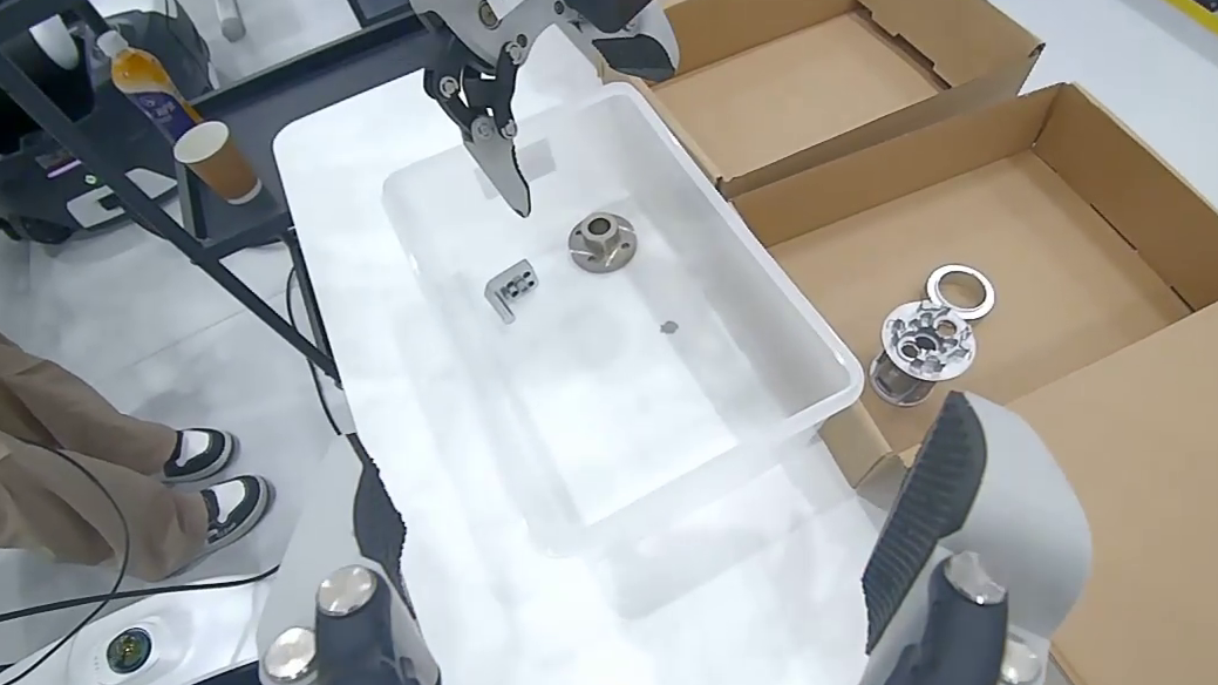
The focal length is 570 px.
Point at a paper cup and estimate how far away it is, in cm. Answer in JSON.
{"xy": [219, 158], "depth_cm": 90.4}
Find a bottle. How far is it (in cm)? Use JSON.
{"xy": [141, 87], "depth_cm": 83.0}
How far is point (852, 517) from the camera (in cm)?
35.6
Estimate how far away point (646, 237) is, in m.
0.465
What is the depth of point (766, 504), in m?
0.363
